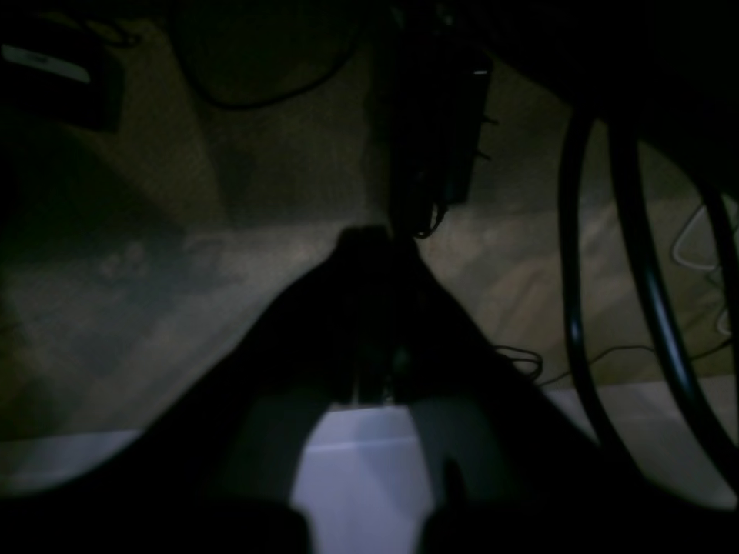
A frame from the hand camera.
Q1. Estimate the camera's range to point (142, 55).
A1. 20.4 inches

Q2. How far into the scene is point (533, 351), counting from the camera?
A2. 41.1 inches

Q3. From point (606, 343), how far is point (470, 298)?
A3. 19.2 inches

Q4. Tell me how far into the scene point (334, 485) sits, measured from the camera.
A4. 43.9 inches

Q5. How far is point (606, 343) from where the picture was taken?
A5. 43.5 inches

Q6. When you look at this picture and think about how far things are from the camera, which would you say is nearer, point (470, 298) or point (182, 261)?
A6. Point (182, 261)

